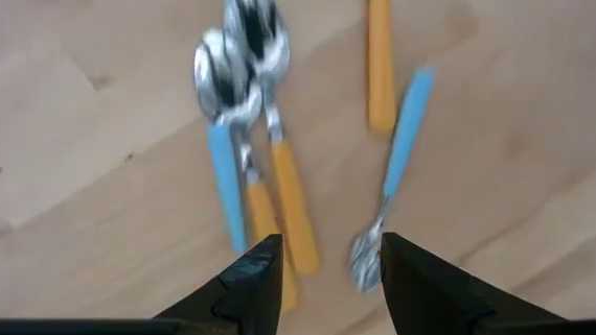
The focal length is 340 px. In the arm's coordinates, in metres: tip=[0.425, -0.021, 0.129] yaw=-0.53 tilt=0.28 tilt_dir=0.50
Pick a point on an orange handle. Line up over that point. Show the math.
Orange handle: pixel (299, 236)
Going straight down, the gripper lands at: (285, 199)
Gap right in the image ≈ 0.009 m
Gap up in the image ≈ -0.026 m
Image right, in the arm's axes = (cos(yaw), sin(yaw)) = (cos(-0.53), sin(-0.53)) = (0.863, -0.506)
Image up, in the arm's axes = (-sin(yaw), cos(yaw)) = (0.506, 0.863)
Move = gap right · image right + gap up · image up = 0.009 · (0.863, -0.506) + (-0.026) · (0.506, 0.863) = (-0.005, -0.027) m
New position = tip + move = (0.425, -0.021) + (-0.005, -0.027) = (0.420, -0.048) m
Distance to move = √((-0.005)² + (-0.027)²) = 0.027 m
Lined up already (within 0.02 m)? 0.027 ≥ 0.02, so no
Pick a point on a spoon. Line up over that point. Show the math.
Spoon: pixel (364, 256)
Going straight down, the gripper lands at: (285, 199)
Gap right in the image ≈ 0.058 m
Gap up in the image ≈ -0.044 m
Image right, in the arm's axes = (cos(yaw), sin(yaw)) = (cos(-0.53), sin(-0.53)) = (0.863, -0.506)
Image up, in the arm's axes = (-sin(yaw), cos(yaw)) = (0.506, 0.863)
Move = gap right · image right + gap up · image up = 0.058 · (0.863, -0.506) + (-0.044) · (0.506, 0.863) = (0.028, -0.067) m
New position = tip + move = (0.425, -0.021) + (0.028, -0.067) = (0.453, -0.088) m
Distance to move = √(0.028² + (-0.067)²) = 0.073 m
Lined up already (within 0.02 m)? 0.073 ≥ 0.02, so no
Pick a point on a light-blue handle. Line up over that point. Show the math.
Light-blue handle: pixel (413, 109)
Going straight down, the gripper lands at: (285, 199)
Gap right in the image ≈ 0.089 m
Gap up in the image ≈ 0.062 m
Image right, in the arm's axes = (cos(yaw), sin(yaw)) = (cos(-0.53), sin(-0.53)) = (0.863, -0.506)
Image up, in the arm's axes = (-sin(yaw), cos(yaw)) = (0.506, 0.863)
Move = gap right · image right + gap up · image up = 0.089 · (0.863, -0.506) + 0.062 · (0.506, 0.863) = (0.108, 0.008) m
New position = tip + move = (0.425, -0.021) + (0.108, 0.008) = (0.533, -0.013) m
Distance to move = √(0.108² + 0.008²) = 0.108 m
Lined up already (within 0.02 m)? 0.108 ≥ 0.02, so no
